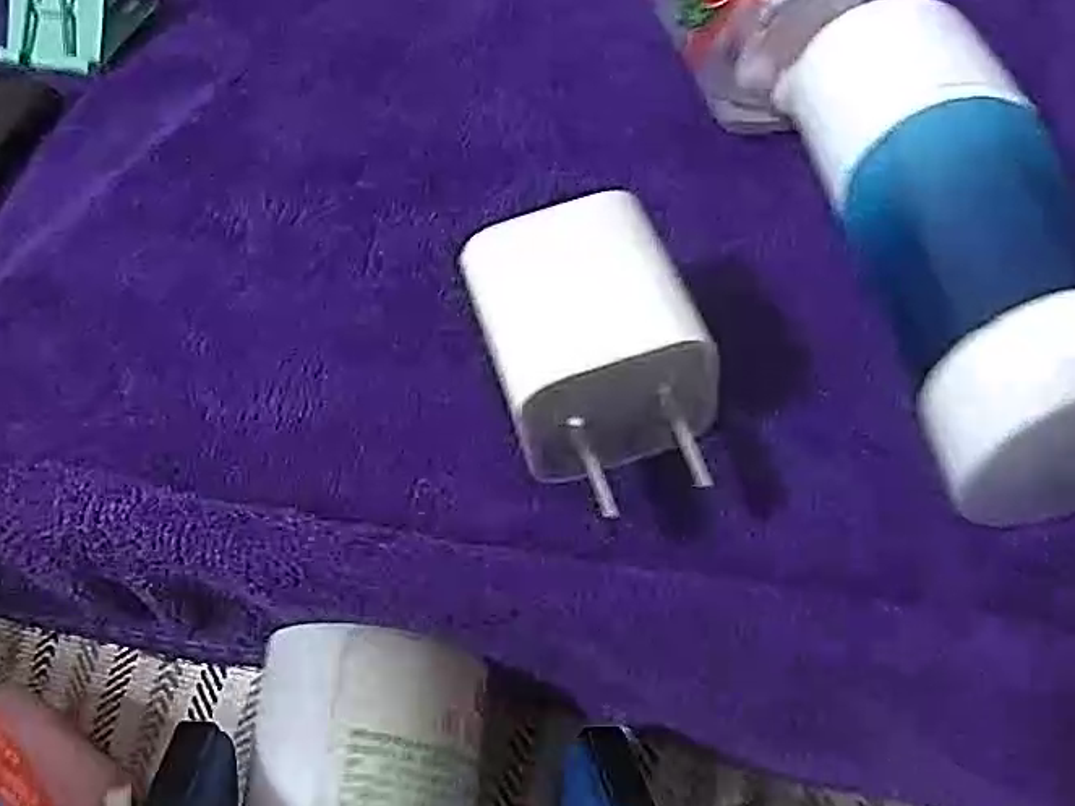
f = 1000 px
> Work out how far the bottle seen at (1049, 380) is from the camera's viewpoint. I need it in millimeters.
About 96 mm.
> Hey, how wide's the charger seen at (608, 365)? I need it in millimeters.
About 27 mm.
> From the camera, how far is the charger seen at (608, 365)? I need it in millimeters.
About 119 mm.
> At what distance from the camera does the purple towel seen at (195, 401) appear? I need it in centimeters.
About 17 cm.
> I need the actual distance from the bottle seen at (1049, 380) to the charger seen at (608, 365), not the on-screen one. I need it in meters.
About 0.05 m.
